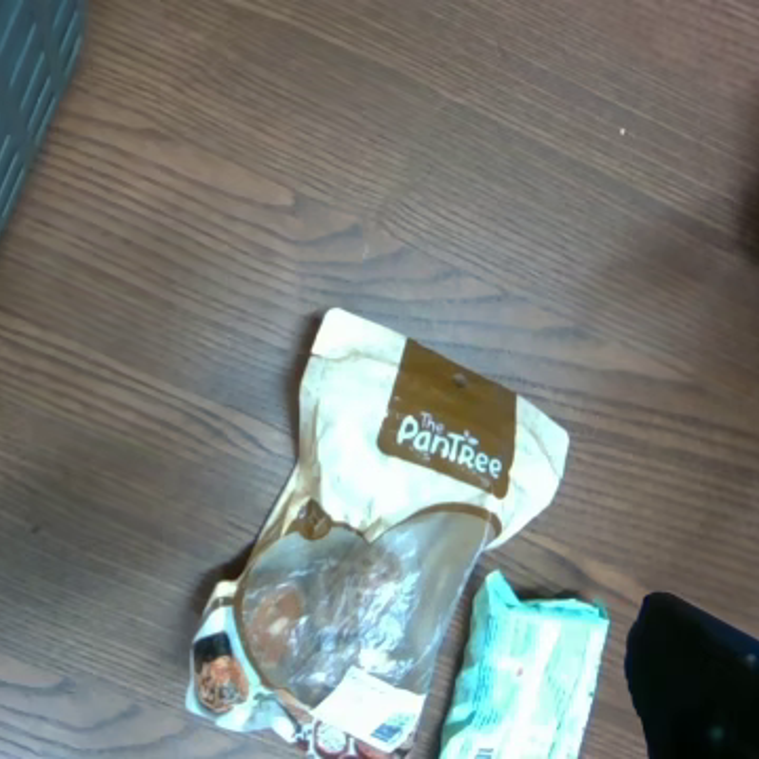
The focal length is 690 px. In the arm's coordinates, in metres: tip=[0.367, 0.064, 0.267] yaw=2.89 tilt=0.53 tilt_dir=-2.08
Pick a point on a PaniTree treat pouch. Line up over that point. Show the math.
PaniTree treat pouch: pixel (433, 454)
Where the gripper would land: (219, 470)
Gap right in the picture ≈ 0.100 m
Gap up in the picture ≈ 0.011 m
Picture right, in the arm's axes = (cos(yaw), sin(yaw)) = (cos(2.89), sin(2.89)) = (-0.969, 0.249)
Picture up, in the arm's axes = (-sin(yaw), cos(yaw)) = (-0.249, -0.969)
Move = gap right × picture right + gap up × picture up = 0.100 × (-0.969, 0.249) + 0.011 × (-0.249, -0.969) = (-0.100, 0.014) m
Goal = tip + move = (0.367, 0.064) + (-0.100, 0.014) = (0.267, 0.078) m
Length of the move = √((-0.100)² + 0.014²) = 0.101 m
Lined up to begin with (within 0.02 m)? 0.101 ≥ 0.02, so no
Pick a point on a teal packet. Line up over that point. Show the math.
Teal packet: pixel (528, 682)
Where the gripper would land: (219, 470)
Gap right in the picture ≈ 0.161 m
Gap up in the picture ≈ -0.108 m
Picture right, in the arm's axes = (cos(yaw), sin(yaw)) = (cos(2.89), sin(2.89)) = (-0.969, 0.249)
Picture up, in the arm's axes = (-sin(yaw), cos(yaw)) = (-0.249, -0.969)
Move = gap right × picture right + gap up × picture up = 0.161 × (-0.969, 0.249) + (-0.108) × (-0.249, -0.969) = (-0.129, 0.145) m
Goal = tip + move = (0.367, 0.064) + (-0.129, 0.145) = (0.238, 0.209) m
Length of the move = √((-0.129)² + 0.145²) = 0.194 m
Lined up to begin with (within 0.02 m)? 0.194 ≥ 0.02, so no
